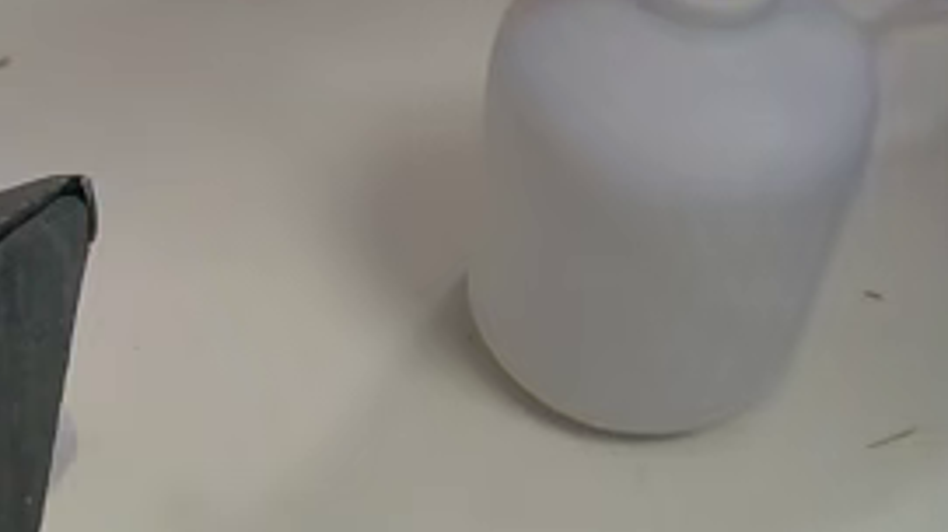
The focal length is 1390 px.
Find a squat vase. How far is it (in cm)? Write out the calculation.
Position in the image: (666, 197)
Edge pixels: (480, 170), (848, 221)
Size in the image = sqrt((848 - 480)^2 + (221 - 170)^2) = 372 px
True size: about 6.4 cm
Depth = focal length * true size / size in the image = 1390 * 6.4 / 372 = 23.9 cm
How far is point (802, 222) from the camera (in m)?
0.231
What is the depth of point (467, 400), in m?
0.272
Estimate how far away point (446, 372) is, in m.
0.277
